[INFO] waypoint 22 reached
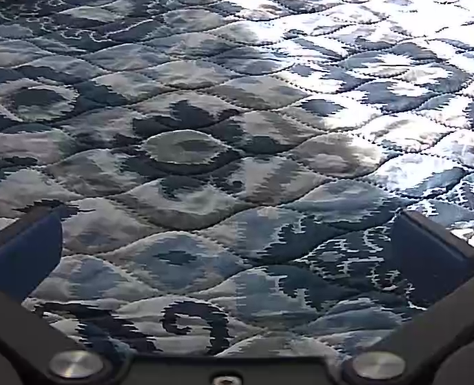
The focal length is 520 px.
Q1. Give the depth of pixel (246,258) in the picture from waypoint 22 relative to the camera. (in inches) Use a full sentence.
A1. Looking through the camera, pixel (246,258) in the picture from waypoint 22 is about 12.8 inches away.

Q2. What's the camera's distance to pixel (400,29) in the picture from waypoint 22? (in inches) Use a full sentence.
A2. The z-distance from the camera to pixel (400,29) in the picture from waypoint 22 is 20.1 inches.

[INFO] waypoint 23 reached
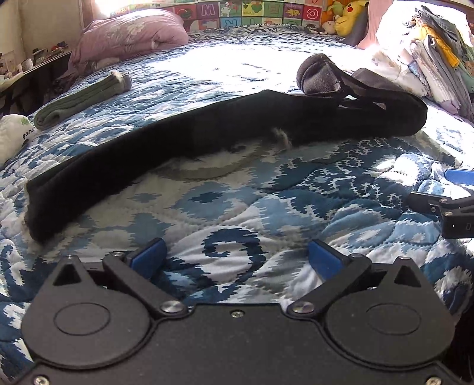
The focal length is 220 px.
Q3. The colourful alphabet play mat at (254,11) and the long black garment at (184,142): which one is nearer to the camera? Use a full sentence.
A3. Of the colourful alphabet play mat at (254,11) and the long black garment at (184,142), the shallower in depth is the long black garment.

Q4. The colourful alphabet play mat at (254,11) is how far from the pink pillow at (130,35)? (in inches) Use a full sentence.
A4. The Euclidean distance from the pink pillow at (130,35) to the colourful alphabet play mat at (254,11) measures 40.9 inches.

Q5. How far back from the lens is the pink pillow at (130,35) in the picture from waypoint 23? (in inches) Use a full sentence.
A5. Measured from the camera, the pink pillow at (130,35) in the picture from waypoint 23 is 34.1 inches away.

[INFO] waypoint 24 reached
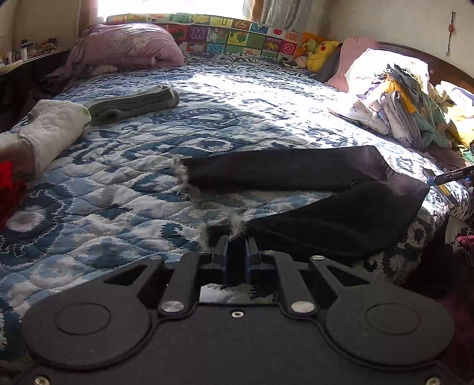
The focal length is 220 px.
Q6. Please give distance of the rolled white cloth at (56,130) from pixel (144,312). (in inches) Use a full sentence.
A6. distance from the rolled white cloth at (56,130) to pixel (144,312) is roughly 15.1 inches

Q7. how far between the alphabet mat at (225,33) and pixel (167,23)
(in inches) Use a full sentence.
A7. The alphabet mat at (225,33) and pixel (167,23) sit about 19.9 inches from each other.

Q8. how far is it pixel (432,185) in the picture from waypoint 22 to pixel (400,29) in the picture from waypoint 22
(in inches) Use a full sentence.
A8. The direct distance between pixel (432,185) in the picture from waypoint 22 and pixel (400,29) in the picture from waypoint 22 works out to 8.7 inches.

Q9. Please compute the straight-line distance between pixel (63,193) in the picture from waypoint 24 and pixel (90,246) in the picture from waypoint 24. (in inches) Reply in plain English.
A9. Straight-line distance, pixel (63,193) in the picture from waypoint 24 to pixel (90,246) in the picture from waypoint 24: 4.3 inches.

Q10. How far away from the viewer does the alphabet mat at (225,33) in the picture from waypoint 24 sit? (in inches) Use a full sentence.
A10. The estimated depth of the alphabet mat at (225,33) in the picture from waypoint 24 from the camera is 60.5 inches.

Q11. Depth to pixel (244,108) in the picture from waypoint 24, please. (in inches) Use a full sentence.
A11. The z-distance from the camera to pixel (244,108) in the picture from waypoint 24 is 23.9 inches.

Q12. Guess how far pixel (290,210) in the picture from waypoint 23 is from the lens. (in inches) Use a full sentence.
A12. The distance from the camera to pixel (290,210) in the picture from waypoint 23 comes out to 6.3 inches.

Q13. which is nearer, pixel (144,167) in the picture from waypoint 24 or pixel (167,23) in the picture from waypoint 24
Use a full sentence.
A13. In the comparison between pixel (144,167) in the picture from waypoint 24 and pixel (167,23) in the picture from waypoint 24, the closer to the camera is pixel (144,167) in the picture from waypoint 24.

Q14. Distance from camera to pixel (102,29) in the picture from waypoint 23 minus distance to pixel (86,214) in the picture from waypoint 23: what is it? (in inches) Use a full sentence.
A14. The depth of pixel (102,29) in the picture from waypoint 23 exceeds that of pixel (86,214) in the picture from waypoint 23 by 25.3 inches.

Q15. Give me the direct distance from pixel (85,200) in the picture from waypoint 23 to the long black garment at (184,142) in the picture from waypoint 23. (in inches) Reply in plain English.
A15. Straight-line distance, pixel (85,200) in the picture from waypoint 23 to the long black garment at (184,142) in the picture from waypoint 23: 4.2 inches.

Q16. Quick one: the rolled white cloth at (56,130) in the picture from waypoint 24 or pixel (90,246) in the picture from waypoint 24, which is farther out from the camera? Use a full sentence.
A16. Ranking pixel (90,246) in the picture from waypoint 24 and the rolled white cloth at (56,130) in the picture from waypoint 24 by depth, the farther comes out as the rolled white cloth at (56,130) in the picture from waypoint 24.

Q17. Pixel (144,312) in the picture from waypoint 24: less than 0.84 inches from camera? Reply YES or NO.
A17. NO.

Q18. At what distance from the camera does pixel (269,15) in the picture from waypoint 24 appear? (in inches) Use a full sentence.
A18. Pixel (269,15) in the picture from waypoint 24 sits 59.0 inches from the camera.

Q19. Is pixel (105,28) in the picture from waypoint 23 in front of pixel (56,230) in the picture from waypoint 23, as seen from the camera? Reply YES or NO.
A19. NO.

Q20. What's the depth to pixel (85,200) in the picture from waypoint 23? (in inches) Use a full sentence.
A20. Seen from the camera, pixel (85,200) in the picture from waypoint 23 lies at a depth of 6.3 inches.

